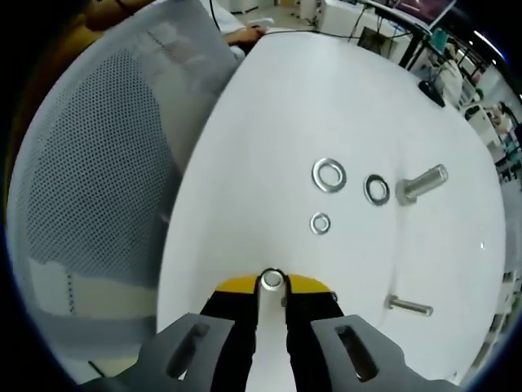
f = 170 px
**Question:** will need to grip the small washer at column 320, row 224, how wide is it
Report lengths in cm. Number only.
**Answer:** 1.9

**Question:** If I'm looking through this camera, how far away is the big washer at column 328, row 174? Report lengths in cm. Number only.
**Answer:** 16.2

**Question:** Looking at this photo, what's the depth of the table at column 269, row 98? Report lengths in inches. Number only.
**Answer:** 7.5

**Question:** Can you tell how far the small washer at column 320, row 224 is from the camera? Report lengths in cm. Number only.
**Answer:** 14.9

